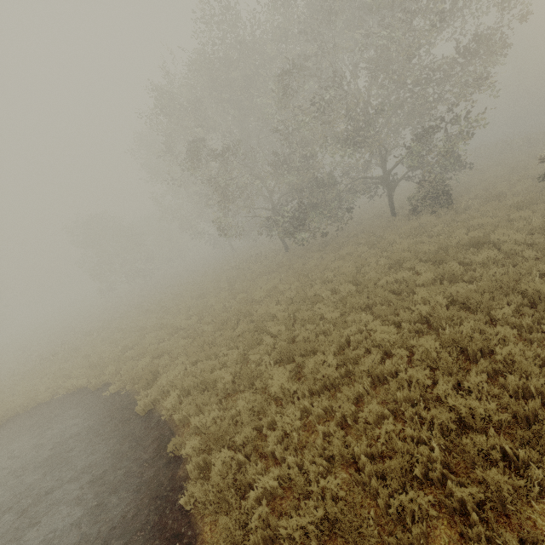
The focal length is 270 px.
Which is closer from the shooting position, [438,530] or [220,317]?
[438,530]

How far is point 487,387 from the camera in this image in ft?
14.9

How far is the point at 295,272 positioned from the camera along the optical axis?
54.5 ft

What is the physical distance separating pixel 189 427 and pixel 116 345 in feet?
37.0

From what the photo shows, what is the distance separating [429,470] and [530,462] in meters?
1.20

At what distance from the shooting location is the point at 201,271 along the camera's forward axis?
31953 millimetres

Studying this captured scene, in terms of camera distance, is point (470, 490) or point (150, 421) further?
point (150, 421)

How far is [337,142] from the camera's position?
16.5 metres

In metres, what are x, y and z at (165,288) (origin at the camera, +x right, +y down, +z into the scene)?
(-11.89, 1.75, 30.33)

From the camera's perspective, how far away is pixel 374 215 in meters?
23.8

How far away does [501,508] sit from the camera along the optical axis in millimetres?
3311

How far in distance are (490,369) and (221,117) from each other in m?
21.8

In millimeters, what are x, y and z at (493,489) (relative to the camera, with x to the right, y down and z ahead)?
(2626, 2575, 3238)

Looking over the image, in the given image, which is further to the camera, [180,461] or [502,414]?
[180,461]

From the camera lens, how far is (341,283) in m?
12.1

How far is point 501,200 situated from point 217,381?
16.5m

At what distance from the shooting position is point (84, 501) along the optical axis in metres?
6.09

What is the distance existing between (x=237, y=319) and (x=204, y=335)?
1.71 meters

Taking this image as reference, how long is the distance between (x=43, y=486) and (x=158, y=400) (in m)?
3.20

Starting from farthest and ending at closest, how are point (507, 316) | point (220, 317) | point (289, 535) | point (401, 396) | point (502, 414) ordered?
point (220, 317) > point (507, 316) > point (401, 396) > point (502, 414) > point (289, 535)

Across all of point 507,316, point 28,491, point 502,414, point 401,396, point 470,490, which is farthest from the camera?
point 28,491

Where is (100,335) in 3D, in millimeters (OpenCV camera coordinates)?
(-12564, 4645, 19953)

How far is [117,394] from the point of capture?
10.5m
